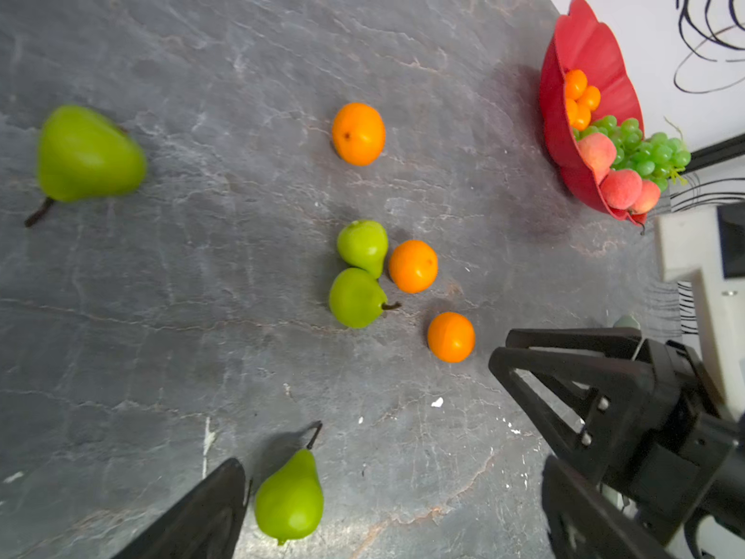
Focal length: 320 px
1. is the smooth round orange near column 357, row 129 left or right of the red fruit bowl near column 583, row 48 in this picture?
left
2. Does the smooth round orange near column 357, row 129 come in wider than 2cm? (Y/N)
Y
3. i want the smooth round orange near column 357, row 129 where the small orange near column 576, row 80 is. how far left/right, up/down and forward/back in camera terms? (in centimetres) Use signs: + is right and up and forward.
(24.4, 15.1, 20.2)
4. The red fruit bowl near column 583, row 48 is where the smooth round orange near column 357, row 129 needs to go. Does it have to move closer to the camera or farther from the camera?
farther
